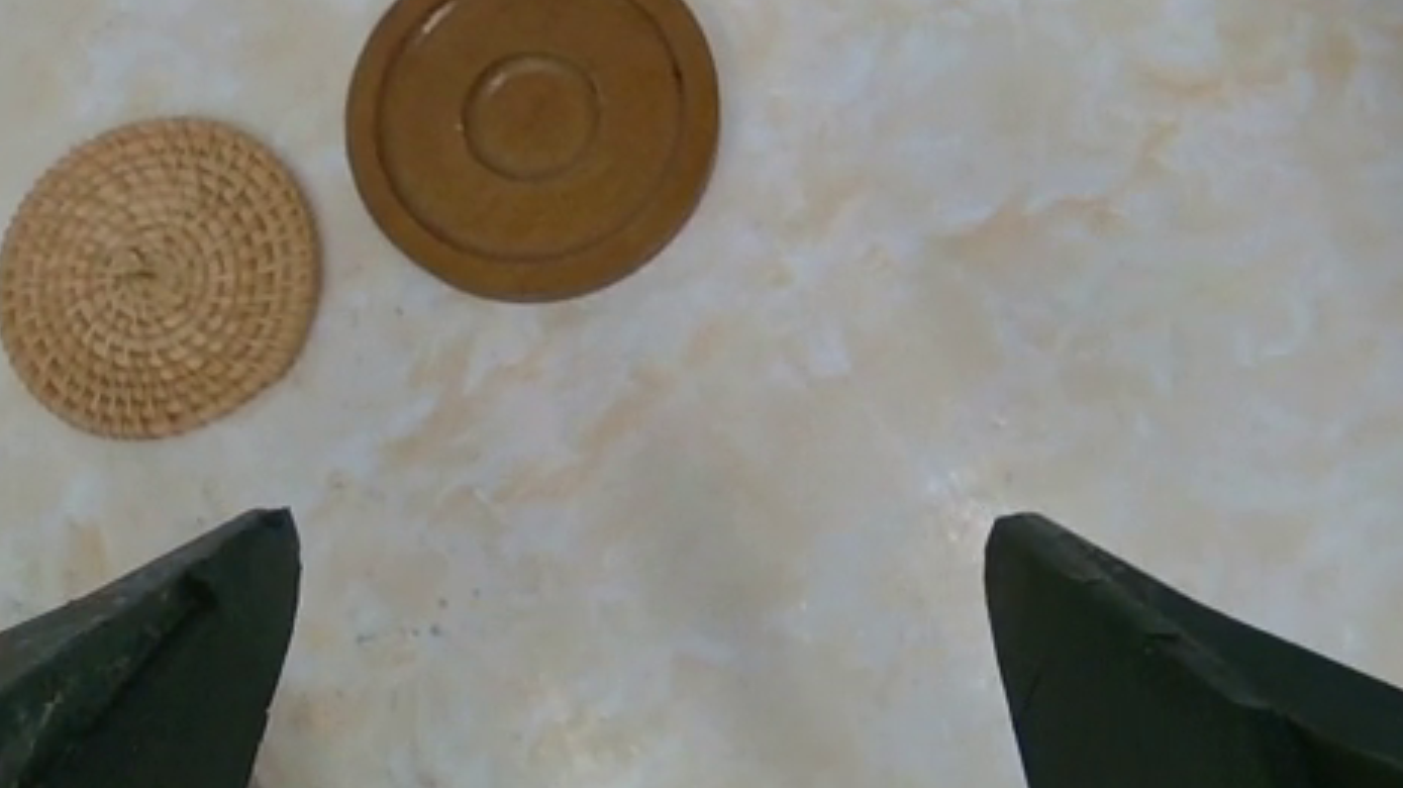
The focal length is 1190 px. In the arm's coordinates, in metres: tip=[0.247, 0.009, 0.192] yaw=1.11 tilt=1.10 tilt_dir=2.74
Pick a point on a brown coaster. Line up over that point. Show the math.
Brown coaster: at (531, 104)
Spot straight below the gripper: (725, 593)
Error right in the image ~ -0.053 m
Error up in the image ~ 0.139 m
Image right, in the arm's axes = (cos(yaw), sin(yaw)) = (cos(1.11), sin(1.11)) = (0.445, 0.896)
Image up, in the arm's axes = (-sin(yaw), cos(yaw)) = (-0.896, 0.445)
Move = error right * image right + error up * image up = -0.053 * (0.445, 0.896) + 0.139 * (-0.896, 0.445) = (-0.148, 0.014) m
New position = tip + move = (0.247, 0.009) + (-0.148, 0.014) = (0.099, 0.023) m
Length of the move = sqrt((-0.148)**2 + 0.014**2) = 0.149 m
Lined up to begin with (within 0.02 m)? 0.149 >= 0.02, so no
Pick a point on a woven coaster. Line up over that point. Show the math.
Woven coaster: at (162, 256)
Spot straight below the gripper: (725, 593)
Error right in the image ~ -0.163 m
Error up in the image ~ 0.097 m
Image right, in the arm's axes = (cos(yaw), sin(yaw)) = (cos(1.11), sin(1.11)) = (0.445, 0.896)
Image up, in the arm's axes = (-sin(yaw), cos(yaw)) = (-0.896, 0.445)
Move = error right * image right + error up * image up = -0.163 * (0.445, 0.896) + 0.097 * (-0.896, 0.445) = (-0.159, -0.103) m
New position = tip + move = (0.247, 0.009) + (-0.159, -0.103) = (0.088, -0.094) m
Length of the move = sqrt((-0.159)**2 + (-0.103)**2) = 0.189 m
Lined up to begin with (within 0.02 m)? 0.189 >= 0.02, so no
